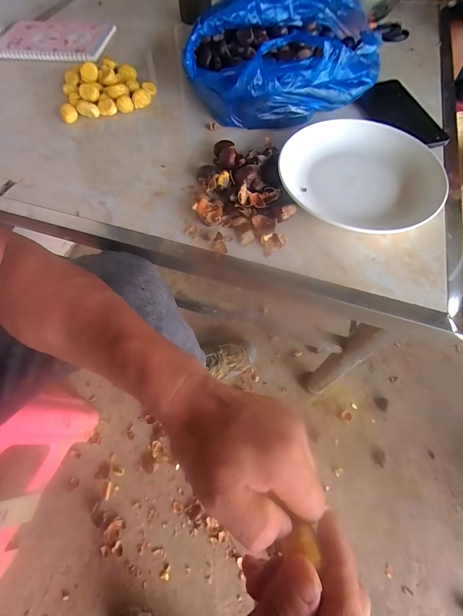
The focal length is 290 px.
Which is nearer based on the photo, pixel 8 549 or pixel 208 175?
pixel 208 175

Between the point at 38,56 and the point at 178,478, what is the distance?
93.0cm

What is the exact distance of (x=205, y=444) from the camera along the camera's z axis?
17.8 cm

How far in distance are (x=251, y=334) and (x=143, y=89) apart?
1.962ft

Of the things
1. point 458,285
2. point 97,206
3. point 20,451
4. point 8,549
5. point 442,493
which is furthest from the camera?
point 442,493

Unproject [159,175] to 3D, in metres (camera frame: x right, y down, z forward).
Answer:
(-0.100, -0.184, 0.397)

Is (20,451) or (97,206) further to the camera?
(20,451)

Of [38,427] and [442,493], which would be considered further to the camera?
[442,493]

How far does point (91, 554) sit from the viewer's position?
2.048 feet

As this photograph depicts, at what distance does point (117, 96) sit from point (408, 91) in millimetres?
490

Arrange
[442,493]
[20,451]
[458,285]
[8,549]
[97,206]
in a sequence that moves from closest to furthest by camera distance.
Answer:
[458,285] < [97,206] < [20,451] < [8,549] < [442,493]

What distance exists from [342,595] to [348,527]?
0.634 m

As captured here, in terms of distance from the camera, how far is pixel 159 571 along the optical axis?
0.619m

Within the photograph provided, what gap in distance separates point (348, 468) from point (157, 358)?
2.205 ft

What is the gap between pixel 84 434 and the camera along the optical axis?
69.7cm

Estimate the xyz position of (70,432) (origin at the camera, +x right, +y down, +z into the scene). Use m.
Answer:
(-0.351, 0.269, 0.644)

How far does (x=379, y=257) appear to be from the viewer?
0.345m

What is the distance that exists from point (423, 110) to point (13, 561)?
116.2cm

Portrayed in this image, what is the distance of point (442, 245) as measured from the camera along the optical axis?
0.354 metres

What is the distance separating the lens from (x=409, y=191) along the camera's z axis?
363 millimetres

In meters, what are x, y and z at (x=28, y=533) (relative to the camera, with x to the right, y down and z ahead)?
(-0.432, 0.478, 0.637)

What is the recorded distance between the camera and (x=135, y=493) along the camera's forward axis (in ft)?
2.193

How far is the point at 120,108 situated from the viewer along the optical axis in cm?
46.3
